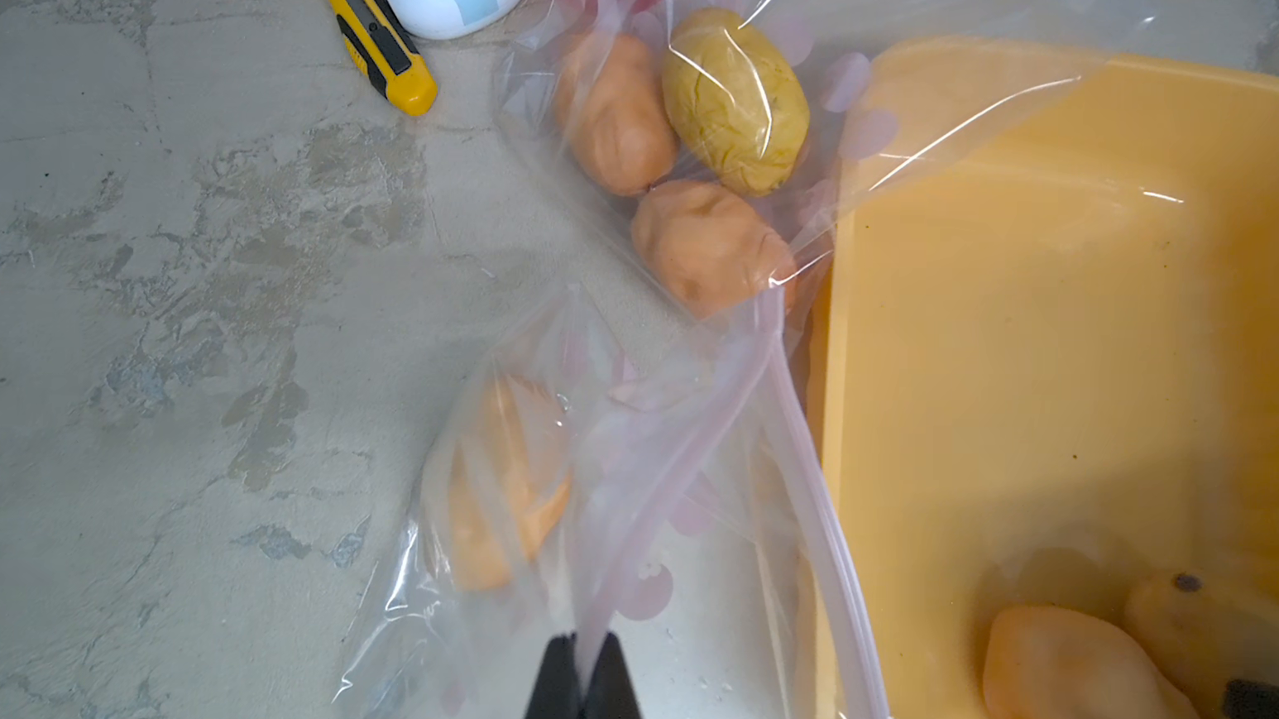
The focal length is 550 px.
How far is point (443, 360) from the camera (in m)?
0.32
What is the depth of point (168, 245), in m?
0.34
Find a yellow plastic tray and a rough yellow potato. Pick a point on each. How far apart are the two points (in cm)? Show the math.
Yellow plastic tray: at (1107, 385), depth: about 30.7 cm
Rough yellow potato: at (732, 89), depth: about 25.5 cm
Gap in the image plane: about 25.9 cm
Depth gap = 30.7 - 25.5 = 5.2 cm
Distance = sqrt(gap in the image plane^2 + depth gap^2) = sqrt(25.9^2 + 5.2^2) = 26.4 cm
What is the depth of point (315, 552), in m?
0.30
